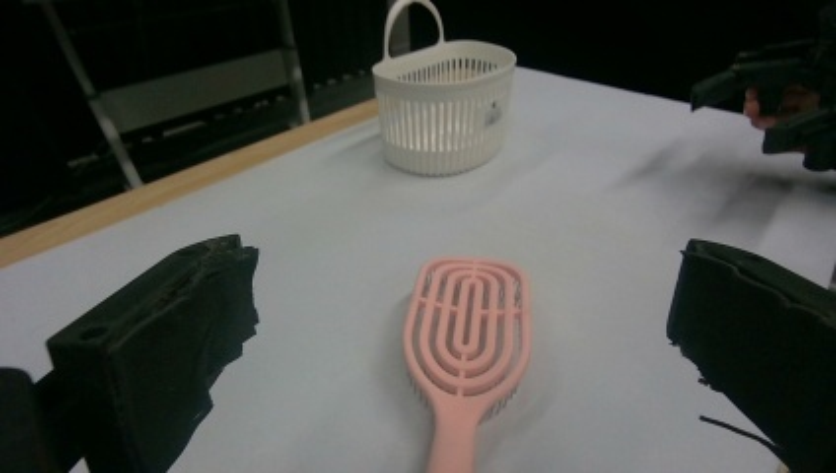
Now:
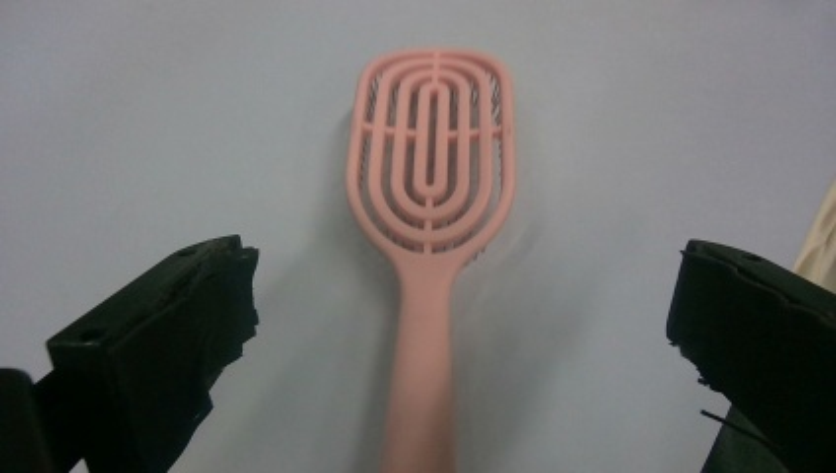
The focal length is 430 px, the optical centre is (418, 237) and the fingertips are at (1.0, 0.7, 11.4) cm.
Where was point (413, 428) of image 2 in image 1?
out of view
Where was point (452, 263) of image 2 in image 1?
[479, 404]
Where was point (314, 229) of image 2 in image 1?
[366, 376]
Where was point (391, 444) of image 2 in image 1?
out of view
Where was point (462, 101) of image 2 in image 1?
[492, 292]
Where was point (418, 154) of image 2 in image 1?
[458, 323]
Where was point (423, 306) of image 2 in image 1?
[453, 436]
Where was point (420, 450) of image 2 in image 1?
out of view
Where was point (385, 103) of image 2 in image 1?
[437, 287]
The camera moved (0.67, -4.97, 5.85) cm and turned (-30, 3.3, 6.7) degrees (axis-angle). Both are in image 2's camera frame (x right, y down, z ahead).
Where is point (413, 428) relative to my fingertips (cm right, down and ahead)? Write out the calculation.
Same point in image 1: out of view, so can't triangulate
Depth ≈ 15.0 cm
Right of the camera = (x − centre x) × depth / focal length = (413 − 418) × 15.0 / 430 = -0.2 cm
Down from the camera = (y − centre y) × depth / focal length = (428 − 237) × 15.0 / 430 = 6.7 cm
From the fingertips = (right, down, depth) − fingertips = (-0.2, 6.7, 15.0) − (1.0, 0.7, 11.4) = (-1.2, 6.0, 3.6) cm
Between the fingers? no
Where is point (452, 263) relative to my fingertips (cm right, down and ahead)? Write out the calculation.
Same point in image 1: (479, 404)
Lens distortion: small
Corrected for the turn = (479, 404) rotated by (30, -3.3, -6.7) degrees = (456, 164)
Disparity in y = 164 − 263 = -99 px
Pixels from centre = 164 − 237 = -73 px
Depth = (focal length × move down − pixels from centre × move ahead) / disparity = (430 × (-4.97) − (-73) × 5.85) / (-99) = (-2137.1 − (-427.05)) / (-99) = -1710.05 / (-99) = 17.3 cm
Right of the camera = (x − centre x) × depth / focal length = (452 − 418) × 17.3 / 430 = 1.4 cm
Down from the camera = (y − centre y) × depth / focal length = (263 − 237) × 17.3 / 430 = 1.0 cm
From the fingertips = (right, down, depth) − fingertips = (1.4, 1.0, 17.3) − (1.0, 0.7, 11.4) = (0.4, 0.3, 5.9) cm
Between the fingers? no
